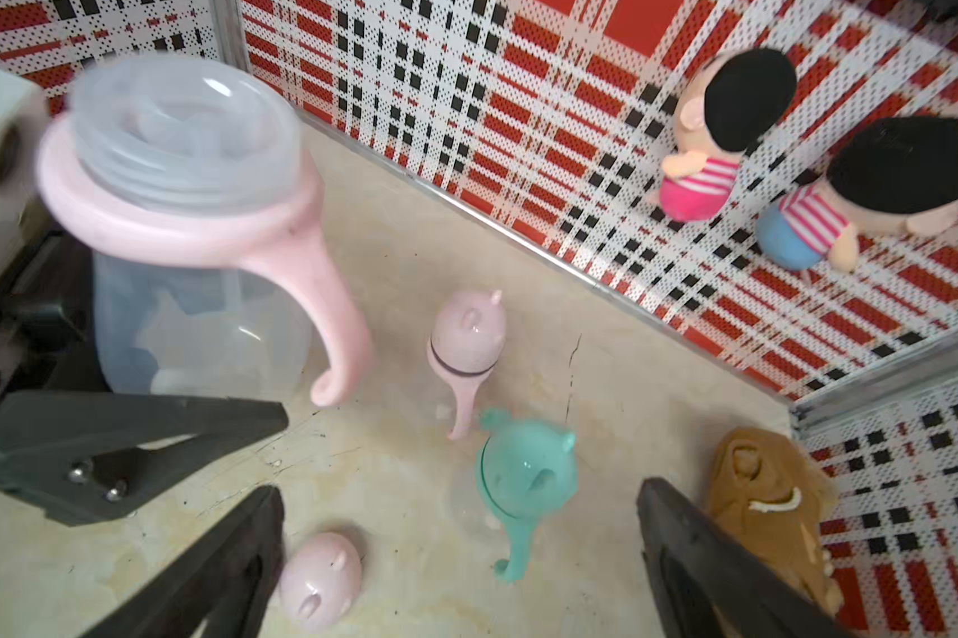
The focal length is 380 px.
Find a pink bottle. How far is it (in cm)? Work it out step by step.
Position in the image: (324, 569)
Endpoints: (292, 557), (350, 606)
Apparent size = √((350 − 292)² + (606 − 557)²) = 76 px
Actual size ≈ 6.1 cm
Depth = focal length × actual size ÷ apparent size = 380 × 6.1 ÷ 76 = 30.5 cm
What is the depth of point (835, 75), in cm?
40.6
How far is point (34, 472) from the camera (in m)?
0.11
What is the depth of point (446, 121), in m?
0.65
